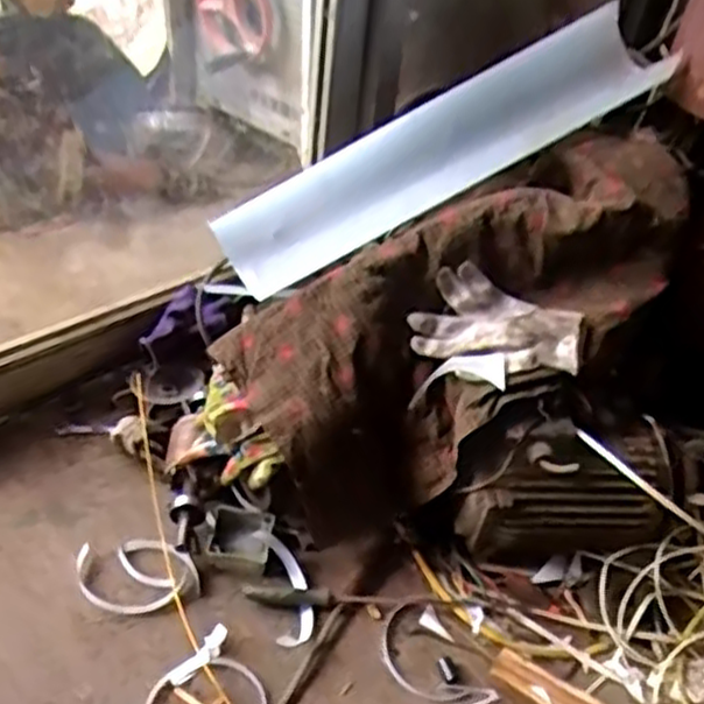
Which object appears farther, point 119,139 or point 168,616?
point 119,139

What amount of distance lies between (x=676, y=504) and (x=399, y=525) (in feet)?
1.109

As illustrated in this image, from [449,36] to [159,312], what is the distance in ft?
1.990

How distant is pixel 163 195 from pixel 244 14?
0.319m

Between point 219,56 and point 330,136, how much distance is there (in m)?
0.300

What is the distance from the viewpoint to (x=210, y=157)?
159.1 centimetres

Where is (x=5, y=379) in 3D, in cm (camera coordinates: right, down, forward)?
(-45.4, 3.6, 109.7)

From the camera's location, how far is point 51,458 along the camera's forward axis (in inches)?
43.10

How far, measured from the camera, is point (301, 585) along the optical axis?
989mm

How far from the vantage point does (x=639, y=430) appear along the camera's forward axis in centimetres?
101.1

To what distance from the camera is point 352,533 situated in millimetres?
1041

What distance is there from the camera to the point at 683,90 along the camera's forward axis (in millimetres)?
1098

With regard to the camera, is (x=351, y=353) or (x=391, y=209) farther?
(x=391, y=209)

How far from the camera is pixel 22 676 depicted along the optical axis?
867 mm

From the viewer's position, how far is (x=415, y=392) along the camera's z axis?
37.70 inches

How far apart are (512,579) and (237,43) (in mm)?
940

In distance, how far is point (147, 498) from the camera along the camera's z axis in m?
1.053

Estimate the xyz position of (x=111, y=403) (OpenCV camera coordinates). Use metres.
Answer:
(-0.334, 0.072, 1.163)

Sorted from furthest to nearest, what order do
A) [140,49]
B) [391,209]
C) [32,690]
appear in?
[140,49]
[391,209]
[32,690]

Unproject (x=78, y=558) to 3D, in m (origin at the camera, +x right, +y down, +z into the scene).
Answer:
(-0.325, 0.246, 0.996)

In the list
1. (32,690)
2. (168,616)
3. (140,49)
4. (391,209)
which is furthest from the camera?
(140,49)

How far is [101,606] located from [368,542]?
0.320 meters
